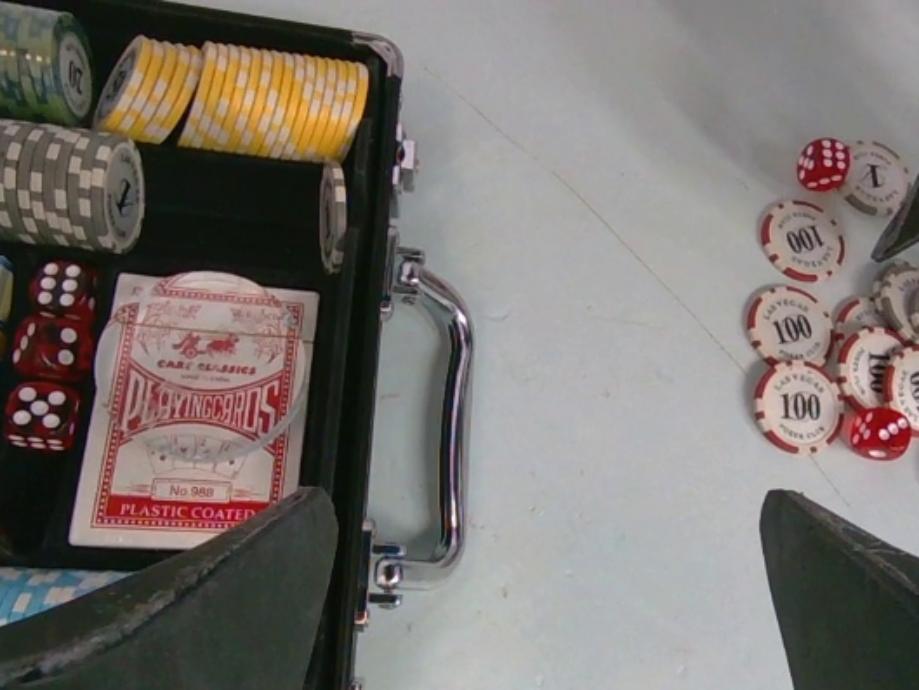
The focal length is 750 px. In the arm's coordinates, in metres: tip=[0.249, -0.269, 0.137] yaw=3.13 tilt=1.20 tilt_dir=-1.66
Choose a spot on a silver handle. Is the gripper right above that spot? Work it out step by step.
Silver handle: at (402, 572)
Where the gripper would land: (474, 575)
Gap right in the image: about -0.026 m
Gap up in the image: about -0.003 m
Image right, in the arm's axes = (cos(yaw), sin(yaw)) = (cos(3.13), sin(3.13)) = (-1.000, 0.012)
Image up, in the arm's axes = (-sin(yaw), cos(yaw)) = (-0.012, -1.000)
Move = gap right * image right + gap up * image up = -0.026 * (-1.000, 0.012) + (-0.003) * (-0.012, -1.000) = (0.026, 0.003) m
New position = tip + move = (0.249, -0.269) + (0.026, 0.003) = (0.275, -0.266) m
Distance to move = sqrt(0.026^2 + 0.003^2) = 0.026 m
Lined up (within 0.02 m)? 0.026 >= 0.02, so no
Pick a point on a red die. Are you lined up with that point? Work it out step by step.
Red die: at (42, 404)
Where the gripper would land: (474, 575)
Gap right in the image: about -0.138 m
Gap up in the image: about 0.045 m
Image right, in the arm's axes = (cos(yaw), sin(yaw)) = (cos(3.13), sin(3.13)) = (-1.000, 0.012)
Image up, in the arm's axes = (-sin(yaw), cos(yaw)) = (-0.012, -1.000)
Move = gap right * image right + gap up * image up = -0.138 * (-1.000, 0.012) + 0.045 * (-0.012, -1.000) = (0.137, -0.047) m
New position = tip + move = (0.249, -0.269) + (0.137, -0.047) = (0.386, -0.316) m
Distance to move = sqrt(0.137^2 + (-0.047)^2) = 0.145 m
Lined up (within 0.02 m)? 0.145 >= 0.02, so no
